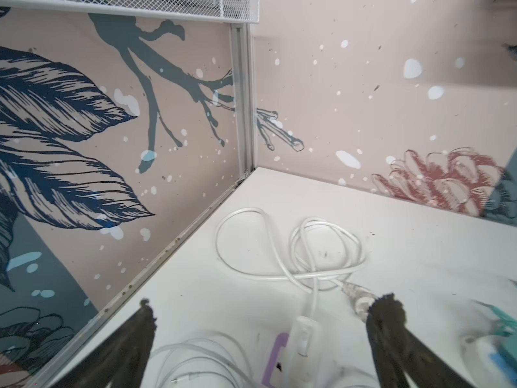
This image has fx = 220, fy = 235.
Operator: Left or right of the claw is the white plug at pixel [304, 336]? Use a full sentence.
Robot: To reach the white plug at pixel [304, 336], the hand has to go right.
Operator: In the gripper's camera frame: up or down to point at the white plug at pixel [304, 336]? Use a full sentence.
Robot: From the wrist cam's viewpoint, getting the tool on the white plug at pixel [304, 336] means going down.
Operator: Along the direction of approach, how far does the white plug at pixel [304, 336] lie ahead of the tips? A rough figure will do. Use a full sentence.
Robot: The fingertips would draw level with the white plug at pixel [304, 336] after a forward move of 5 cm.
